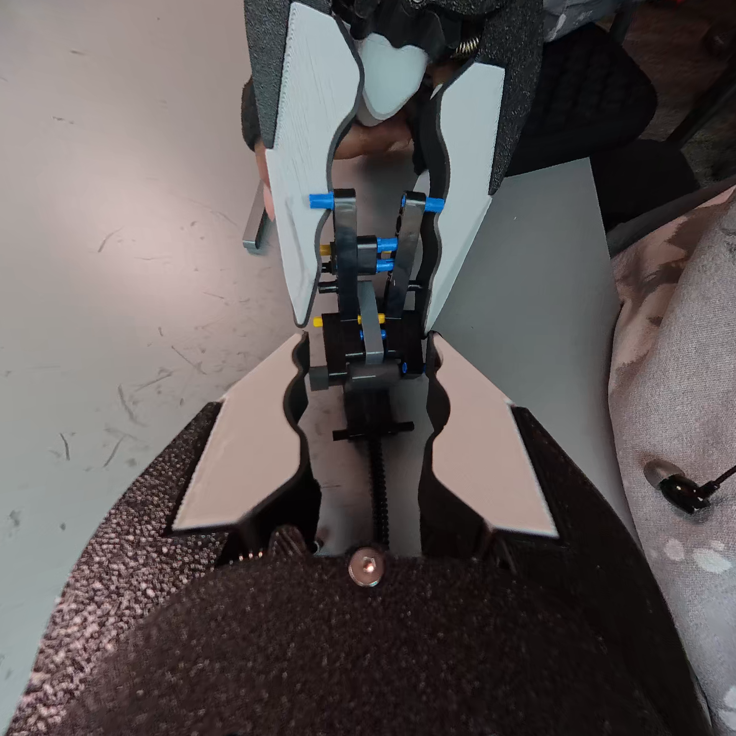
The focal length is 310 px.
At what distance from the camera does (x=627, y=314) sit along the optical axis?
17.5 cm

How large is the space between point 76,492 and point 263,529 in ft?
0.489

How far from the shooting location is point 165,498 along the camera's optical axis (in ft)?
0.217

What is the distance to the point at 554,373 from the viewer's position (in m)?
0.175

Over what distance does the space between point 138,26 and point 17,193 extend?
7.20 inches

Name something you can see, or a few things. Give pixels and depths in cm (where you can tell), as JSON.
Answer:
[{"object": "lego assembly", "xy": [368, 314], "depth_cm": 13.7}, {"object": "black mesh office chair", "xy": [589, 103]}]

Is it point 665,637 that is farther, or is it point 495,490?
point 495,490

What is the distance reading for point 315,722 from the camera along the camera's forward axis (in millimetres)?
37

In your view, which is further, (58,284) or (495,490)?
(58,284)

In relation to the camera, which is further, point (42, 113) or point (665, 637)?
point (42, 113)

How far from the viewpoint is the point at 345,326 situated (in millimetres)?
137

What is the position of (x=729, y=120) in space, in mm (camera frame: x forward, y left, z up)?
(1220, -1429, 979)

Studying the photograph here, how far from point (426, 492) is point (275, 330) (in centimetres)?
13.4

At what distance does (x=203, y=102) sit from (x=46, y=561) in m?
0.304

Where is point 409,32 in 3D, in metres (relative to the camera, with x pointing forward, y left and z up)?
(0.111, -0.015, 0.120)

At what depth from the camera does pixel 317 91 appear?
0.340ft

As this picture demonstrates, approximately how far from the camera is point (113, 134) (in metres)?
0.221

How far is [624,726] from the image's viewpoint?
0.122 feet
